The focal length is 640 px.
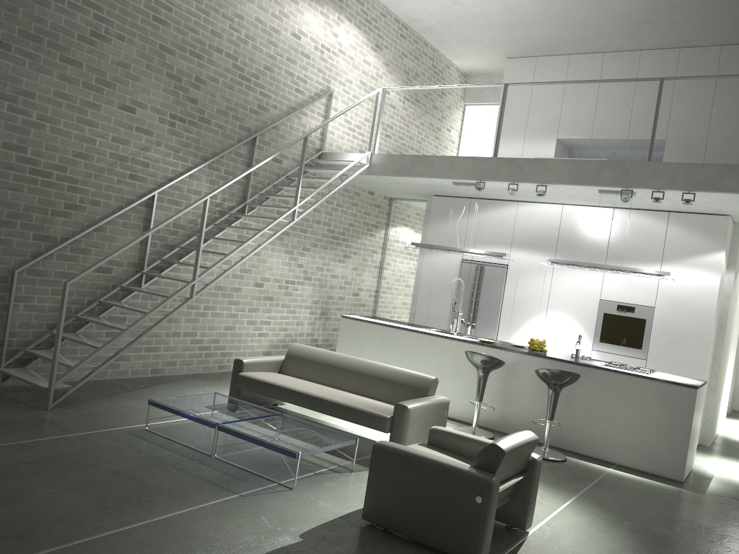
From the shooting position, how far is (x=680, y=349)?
817cm

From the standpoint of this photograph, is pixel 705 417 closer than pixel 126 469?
No

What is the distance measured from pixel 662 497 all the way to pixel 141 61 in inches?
267

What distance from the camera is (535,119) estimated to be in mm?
11658

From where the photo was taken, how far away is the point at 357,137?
34.1 ft

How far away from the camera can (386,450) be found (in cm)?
405

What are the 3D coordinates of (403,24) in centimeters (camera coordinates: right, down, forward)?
(58, -438, 1107)

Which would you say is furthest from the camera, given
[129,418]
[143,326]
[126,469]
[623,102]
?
[623,102]

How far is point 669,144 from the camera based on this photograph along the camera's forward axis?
10409mm

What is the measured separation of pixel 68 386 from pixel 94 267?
1.09 m

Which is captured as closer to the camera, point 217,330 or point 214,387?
point 214,387

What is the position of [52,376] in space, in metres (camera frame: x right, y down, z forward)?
(-2.76, 0.86, 5.56)

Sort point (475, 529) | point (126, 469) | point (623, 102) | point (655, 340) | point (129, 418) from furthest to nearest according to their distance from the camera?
point (623, 102), point (655, 340), point (129, 418), point (126, 469), point (475, 529)

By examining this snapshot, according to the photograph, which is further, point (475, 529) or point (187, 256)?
point (187, 256)

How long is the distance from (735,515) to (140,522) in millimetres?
4910

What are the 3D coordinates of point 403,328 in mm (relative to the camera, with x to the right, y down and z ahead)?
(430, 661, 8204)

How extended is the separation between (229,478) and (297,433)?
2.24 feet

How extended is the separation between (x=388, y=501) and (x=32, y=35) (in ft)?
17.2

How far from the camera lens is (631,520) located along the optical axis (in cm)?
500

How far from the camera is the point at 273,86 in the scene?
865cm

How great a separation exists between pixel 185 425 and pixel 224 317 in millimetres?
2839

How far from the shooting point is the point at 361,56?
1021 cm

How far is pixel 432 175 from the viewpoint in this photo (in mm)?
8601
